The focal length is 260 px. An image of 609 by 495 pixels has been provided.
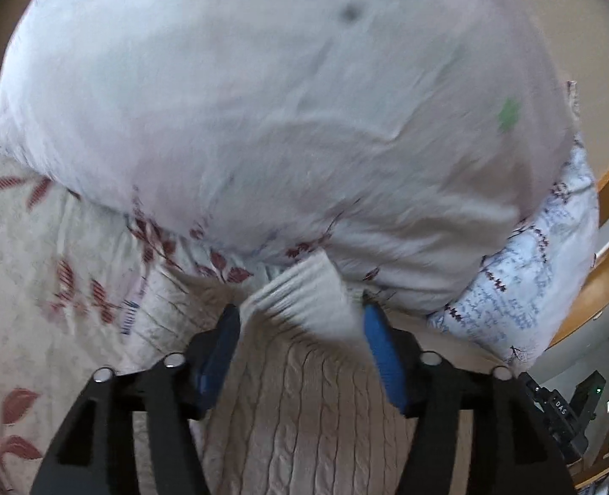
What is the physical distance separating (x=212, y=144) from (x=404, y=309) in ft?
0.732

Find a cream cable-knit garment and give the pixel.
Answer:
(305, 414)

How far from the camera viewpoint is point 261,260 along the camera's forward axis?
17.0cm

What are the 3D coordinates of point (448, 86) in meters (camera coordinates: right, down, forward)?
(0.068, -0.076, 0.092)

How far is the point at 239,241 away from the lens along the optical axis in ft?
0.489

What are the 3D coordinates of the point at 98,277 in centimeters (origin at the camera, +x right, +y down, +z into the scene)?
(-12.0, 1.8, 11.7)

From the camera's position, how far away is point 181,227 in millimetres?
141

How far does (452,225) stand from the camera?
158mm

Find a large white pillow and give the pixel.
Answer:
[262,116]

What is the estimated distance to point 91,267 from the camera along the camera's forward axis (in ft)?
0.382

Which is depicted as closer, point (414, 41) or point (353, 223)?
point (414, 41)

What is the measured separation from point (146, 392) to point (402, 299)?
8.39 inches

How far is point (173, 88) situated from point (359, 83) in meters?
0.074

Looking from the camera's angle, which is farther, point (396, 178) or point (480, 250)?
point (480, 250)

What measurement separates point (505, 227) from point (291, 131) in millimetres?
231

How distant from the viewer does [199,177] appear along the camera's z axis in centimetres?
10.9

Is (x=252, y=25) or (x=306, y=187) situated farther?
(x=306, y=187)

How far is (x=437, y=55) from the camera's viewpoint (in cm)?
8.2

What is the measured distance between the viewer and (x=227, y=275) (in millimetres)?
173
